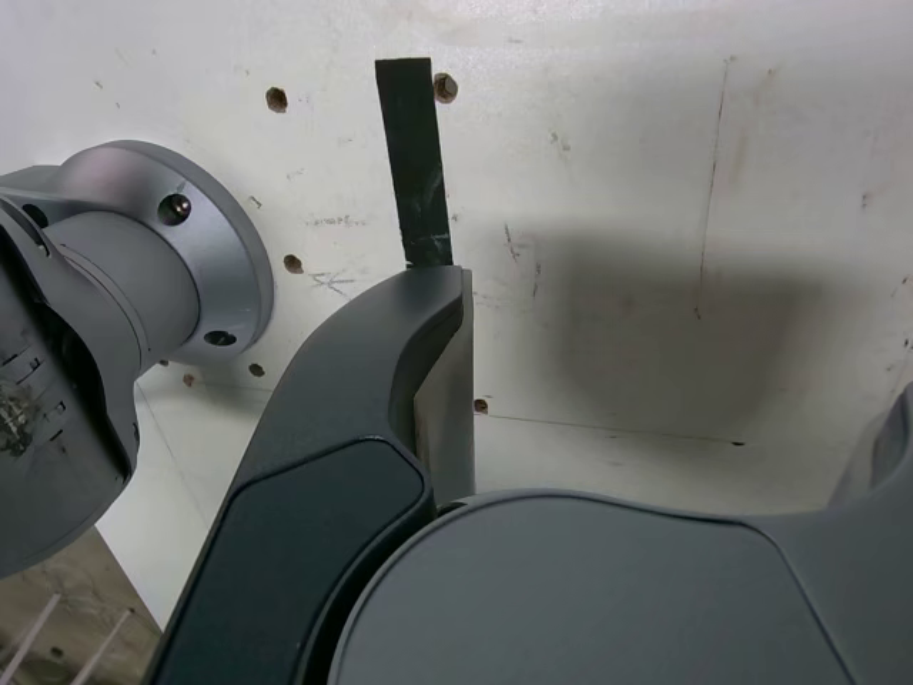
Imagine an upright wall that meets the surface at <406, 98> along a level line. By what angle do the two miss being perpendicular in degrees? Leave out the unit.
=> 0
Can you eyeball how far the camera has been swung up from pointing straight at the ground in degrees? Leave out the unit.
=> 37
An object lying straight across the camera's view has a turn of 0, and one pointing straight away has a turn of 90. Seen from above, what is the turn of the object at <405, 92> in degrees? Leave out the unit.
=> 84
